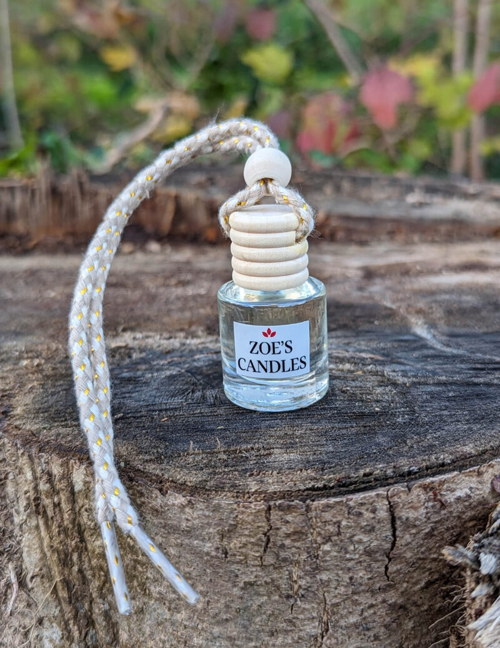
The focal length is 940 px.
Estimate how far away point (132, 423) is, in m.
0.264
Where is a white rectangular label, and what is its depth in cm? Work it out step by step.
Position in the image: (271, 349)
Endpoints: (234, 349), (308, 349)
Size in pixels = 308 - 234 = 74 px
Actual size ≈ 2.1 cm
Depth = focal length · actual size / size in pixels = 940 · 2.1 / 74 = 26.7 cm
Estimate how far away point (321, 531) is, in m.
0.234
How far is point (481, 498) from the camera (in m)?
0.244
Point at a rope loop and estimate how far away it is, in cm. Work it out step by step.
Position in the image: (95, 336)
Endpoints: (119, 608), (200, 130)
Size in pixels = √((200 - 119)² + (608 - 130)²) = 485 px
Actual size ≈ 12.9 cm
Depth = focal length · actual size / size in pixels = 940 · 12.9 / 485 = 25.0 cm
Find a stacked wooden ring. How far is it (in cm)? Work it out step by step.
Position in the image: (267, 248)
Endpoints: (252, 207), (282, 289)
Size in pixels = √((282 - 252)² + (289 - 207)²) = 87 px
Actual size ≈ 2.4 cm
Depth = focal length · actual size / size in pixels = 940 · 2.4 / 87 = 25.9 cm
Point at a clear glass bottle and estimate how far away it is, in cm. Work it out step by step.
Position in the image: (273, 345)
Endpoints: (269, 291), (279, 410)
Size in pixels = √((279 - 269)² + (410 - 291)²) = 119 px
Actual size ≈ 3.4 cm
Depth = focal length · actual size / size in pixels = 940 · 3.4 / 119 = 26.9 cm
